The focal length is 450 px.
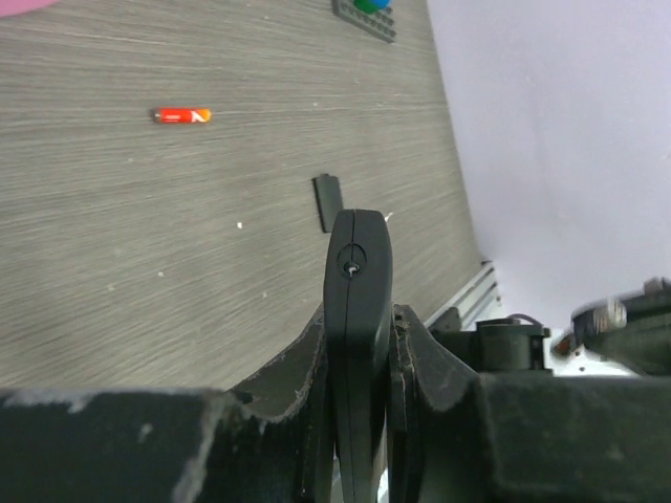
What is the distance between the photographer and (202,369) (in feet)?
1.103

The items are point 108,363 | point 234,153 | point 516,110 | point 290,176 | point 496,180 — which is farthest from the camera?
point 496,180

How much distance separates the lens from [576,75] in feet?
2.206

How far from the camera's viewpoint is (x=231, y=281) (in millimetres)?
365

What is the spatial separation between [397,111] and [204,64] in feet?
1.039

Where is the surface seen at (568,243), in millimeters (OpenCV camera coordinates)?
(399, -14, 740)

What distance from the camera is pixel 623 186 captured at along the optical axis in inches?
26.43

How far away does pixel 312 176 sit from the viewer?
0.459m

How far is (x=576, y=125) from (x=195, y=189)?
0.615 metres

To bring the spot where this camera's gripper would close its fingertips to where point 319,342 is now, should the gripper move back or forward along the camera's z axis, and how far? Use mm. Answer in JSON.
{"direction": "back", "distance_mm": 45}

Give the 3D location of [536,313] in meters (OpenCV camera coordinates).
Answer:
(0.372, 0.116, 0.807)

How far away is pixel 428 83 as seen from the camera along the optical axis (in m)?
0.712

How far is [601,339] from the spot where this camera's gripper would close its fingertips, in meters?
0.111

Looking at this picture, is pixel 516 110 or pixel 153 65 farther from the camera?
pixel 516 110

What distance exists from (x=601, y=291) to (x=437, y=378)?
0.782 metres

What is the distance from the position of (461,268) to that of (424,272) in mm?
139

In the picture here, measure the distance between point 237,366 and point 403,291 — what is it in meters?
0.270

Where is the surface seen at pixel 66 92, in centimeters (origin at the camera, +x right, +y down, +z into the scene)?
(-16.1, -9.6, 28.6)

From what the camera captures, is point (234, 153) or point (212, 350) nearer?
point (212, 350)

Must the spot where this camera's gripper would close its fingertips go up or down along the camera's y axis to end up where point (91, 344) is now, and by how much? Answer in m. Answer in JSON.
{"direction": "down", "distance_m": 0.036}

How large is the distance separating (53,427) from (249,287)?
348 millimetres

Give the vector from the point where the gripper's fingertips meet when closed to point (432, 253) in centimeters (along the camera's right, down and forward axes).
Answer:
(13.2, -1.6, 50.2)

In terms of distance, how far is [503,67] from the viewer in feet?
2.392

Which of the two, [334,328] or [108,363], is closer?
[334,328]

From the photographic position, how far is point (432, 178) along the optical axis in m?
0.681

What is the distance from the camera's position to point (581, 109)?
2.230 ft

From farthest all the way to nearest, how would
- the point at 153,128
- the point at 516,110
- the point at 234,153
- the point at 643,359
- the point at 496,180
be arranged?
the point at 496,180, the point at 516,110, the point at 234,153, the point at 153,128, the point at 643,359
